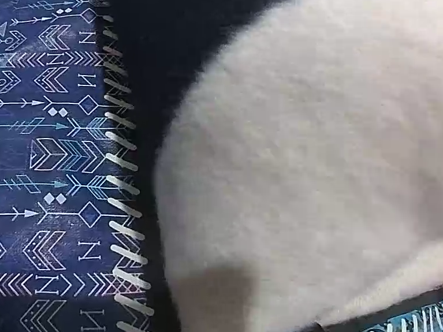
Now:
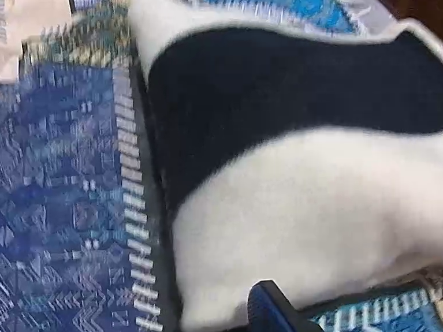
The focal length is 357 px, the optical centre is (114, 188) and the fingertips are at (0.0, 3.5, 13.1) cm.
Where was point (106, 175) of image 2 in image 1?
[83, 101]
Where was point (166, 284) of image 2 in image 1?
[163, 270]
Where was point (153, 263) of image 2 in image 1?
[144, 236]
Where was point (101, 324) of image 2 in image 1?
[64, 328]
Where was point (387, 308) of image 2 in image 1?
[432, 320]
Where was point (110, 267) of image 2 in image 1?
[80, 238]
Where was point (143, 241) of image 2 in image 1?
[131, 200]
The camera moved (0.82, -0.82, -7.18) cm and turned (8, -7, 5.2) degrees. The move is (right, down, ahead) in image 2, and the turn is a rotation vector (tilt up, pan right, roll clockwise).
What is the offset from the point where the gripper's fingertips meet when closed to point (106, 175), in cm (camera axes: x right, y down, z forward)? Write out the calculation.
Same point in image 1: (83, 101)
Lens distortion: too large to triangulate
Depth by eye ≈ 23.5 cm
Right of the camera = (x − centre x) × depth ÷ focal length = (106 − 114) × 23.5 ÷ 357 = -0.5 cm
Down from the camera = (y − centre y) × depth ÷ focal length = (175 − 188) × 23.5 ÷ 357 = -0.9 cm
From the fingertips = (right, down, depth) − fingertips = (-0.5, -0.9, 23.5) − (0.0, 3.5, 13.1) = (-0.5, -4.4, 10.4) cm
Between the fingers? no
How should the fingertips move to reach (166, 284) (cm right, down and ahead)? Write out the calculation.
Same point in image 1: (163, 270)
Lens distortion: small
Without the rotation = (163, 270) rotated by (-8, 7, -5.2) degrees = (222, 320)
Disparity in x = 222 − 166 = 56 px
Pixels from centre = 222 − 114 = 108 px
Depth = (focal length × move right − pixels from centre × move ahead) ÷ disparity = (357 × 0.82 − 108 × (-7.18)) ÷ 56 = (292.74 − (-775.44)) ÷ 56 = 1068.18 ÷ 56 = 19.1 cm
Right of the camera ≈ 2.9 cm
Down from the camera ≈ 5.3 cm
From the fingertips = (right, down, depth) − fingertips = (2.9, 5.3, 19.1) − (0.0, 3.5, 13.1) = (2.9, 1.8, 6.0) cm
Between the fingers? no
